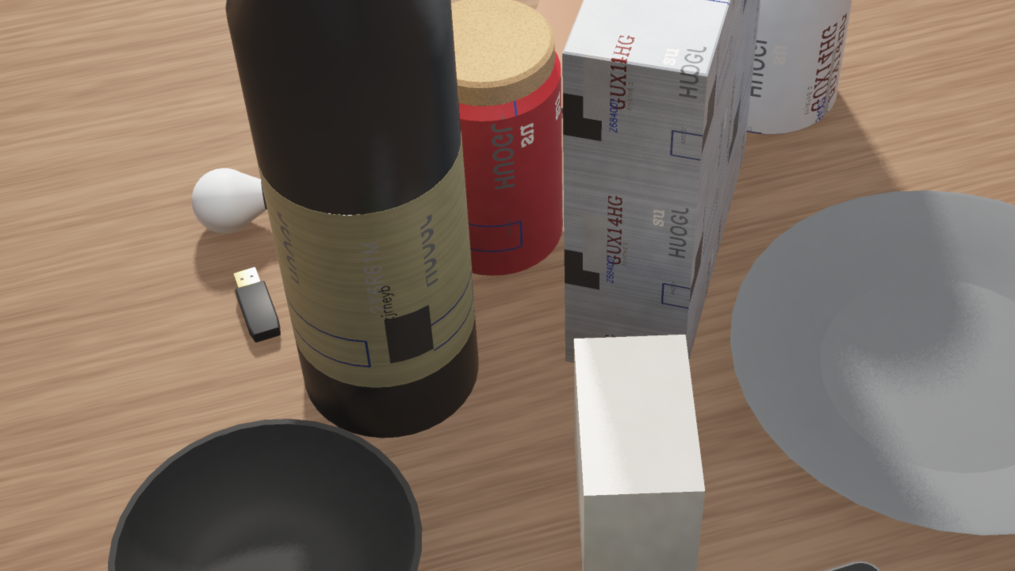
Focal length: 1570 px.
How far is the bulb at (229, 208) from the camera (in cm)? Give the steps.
Physical size ≈ 3.4 cm
Edge pixels: (221, 169), (234, 231)
Size in the image = √((234 - 221)² + (231 - 169)²) = 63 px
Depth = focal length × physical size / size in the image = 1570 × 3.4 / 63 = 84.7 cm
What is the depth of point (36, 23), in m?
0.98
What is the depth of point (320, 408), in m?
0.77
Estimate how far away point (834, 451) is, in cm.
72.8
